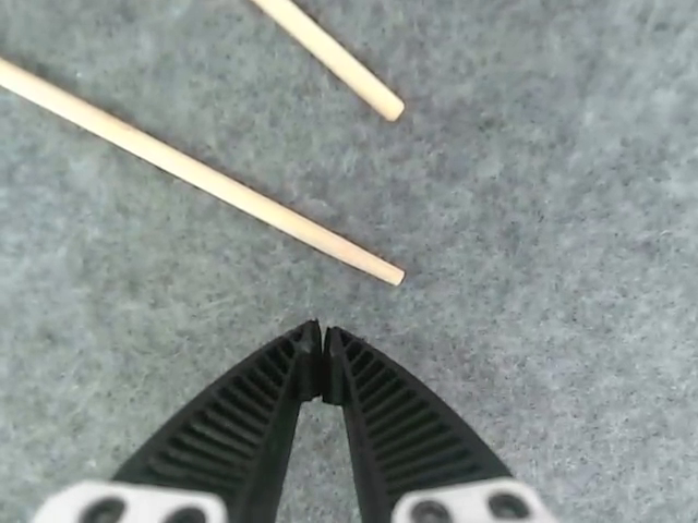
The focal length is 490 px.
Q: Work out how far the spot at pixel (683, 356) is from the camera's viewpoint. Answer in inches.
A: Depth: 6 inches.
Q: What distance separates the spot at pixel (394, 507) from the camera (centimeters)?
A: I'd estimate 7 centimeters.
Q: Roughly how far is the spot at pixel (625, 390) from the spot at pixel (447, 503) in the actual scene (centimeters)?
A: Close to 11 centimeters.
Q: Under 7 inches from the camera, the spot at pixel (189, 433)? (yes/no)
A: Yes
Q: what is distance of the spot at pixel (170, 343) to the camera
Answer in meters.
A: 0.13 meters from the camera.
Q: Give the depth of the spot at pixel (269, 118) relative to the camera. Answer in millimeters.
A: Depth: 125 millimeters.
